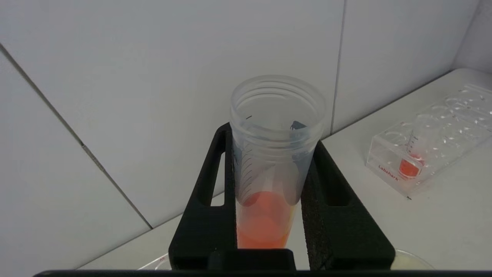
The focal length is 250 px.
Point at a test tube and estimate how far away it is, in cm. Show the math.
Location: (424, 134)
Edges: (409, 178), (430, 115)
Size in the image = sqrt((430 - 409)**2 + (178 - 115)**2) = 66 px
Real size ~ 9.7 cm
Distance from the camera = focal length * real size / size in the image = 250 * 9.7 / 66 = 36.7 cm
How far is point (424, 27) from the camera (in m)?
0.481
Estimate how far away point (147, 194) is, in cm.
38.3
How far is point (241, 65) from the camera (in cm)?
34.0
